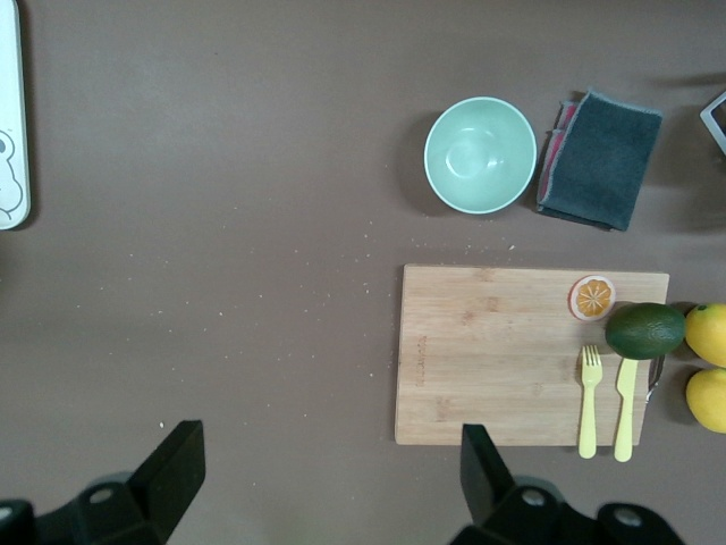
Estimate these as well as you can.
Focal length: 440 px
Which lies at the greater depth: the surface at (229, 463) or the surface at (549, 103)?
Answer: the surface at (229, 463)
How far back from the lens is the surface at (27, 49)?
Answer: around 47.5 centimeters
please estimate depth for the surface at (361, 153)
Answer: around 50.8 centimeters
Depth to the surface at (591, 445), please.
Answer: around 57.0 centimeters
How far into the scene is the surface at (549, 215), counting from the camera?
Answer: around 52.6 centimeters
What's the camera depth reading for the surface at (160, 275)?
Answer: around 53.0 centimeters
